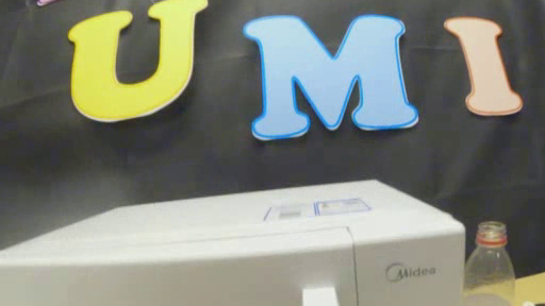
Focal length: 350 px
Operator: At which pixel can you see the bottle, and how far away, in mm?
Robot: (x=485, y=296), 252 millimeters
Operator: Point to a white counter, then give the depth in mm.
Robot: No white counter in view.
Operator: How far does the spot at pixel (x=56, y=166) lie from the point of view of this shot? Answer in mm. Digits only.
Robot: 697
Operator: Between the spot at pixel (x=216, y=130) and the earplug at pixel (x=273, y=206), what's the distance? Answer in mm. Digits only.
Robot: Can't see any earplug.
